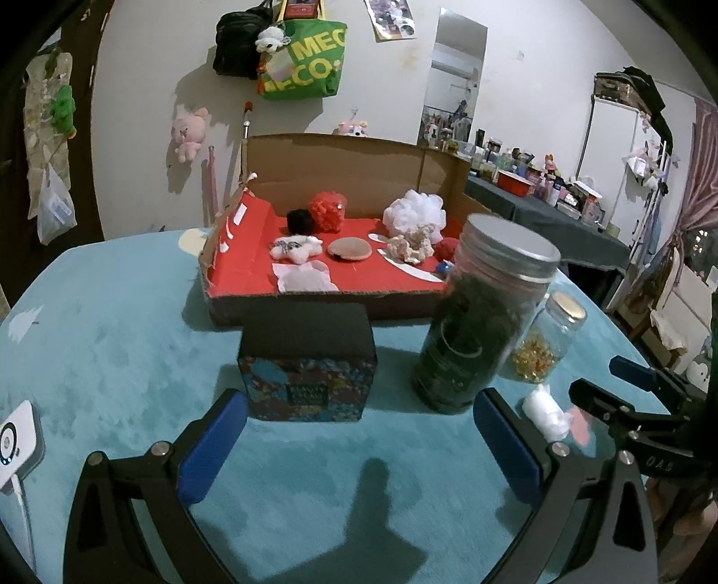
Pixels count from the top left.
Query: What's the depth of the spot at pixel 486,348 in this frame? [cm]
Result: 14.2
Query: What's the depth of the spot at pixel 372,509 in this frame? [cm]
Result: 12.3
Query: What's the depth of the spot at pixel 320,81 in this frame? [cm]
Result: 76.8
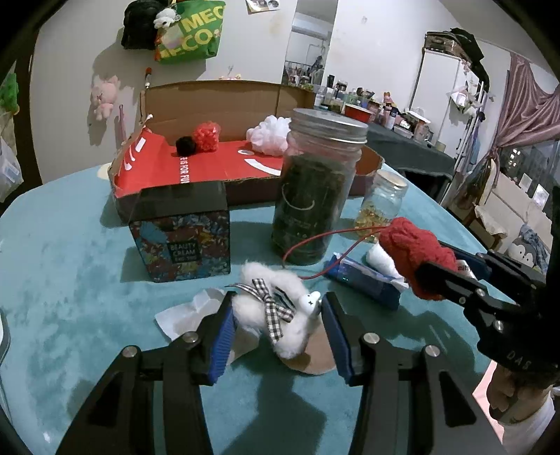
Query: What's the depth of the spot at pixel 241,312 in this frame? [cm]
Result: 10.3
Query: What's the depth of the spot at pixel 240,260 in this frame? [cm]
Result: 18.7
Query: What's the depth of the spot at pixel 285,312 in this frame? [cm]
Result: 10.8
